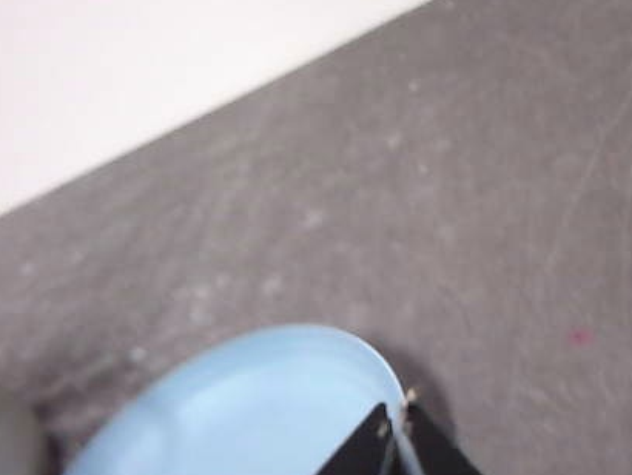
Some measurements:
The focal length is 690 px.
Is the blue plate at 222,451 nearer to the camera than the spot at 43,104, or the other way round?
blue plate at 222,451
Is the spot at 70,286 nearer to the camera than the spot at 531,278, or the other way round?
spot at 531,278
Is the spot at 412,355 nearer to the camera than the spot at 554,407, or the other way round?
spot at 554,407
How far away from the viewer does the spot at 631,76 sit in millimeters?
409
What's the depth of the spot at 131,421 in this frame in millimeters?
367
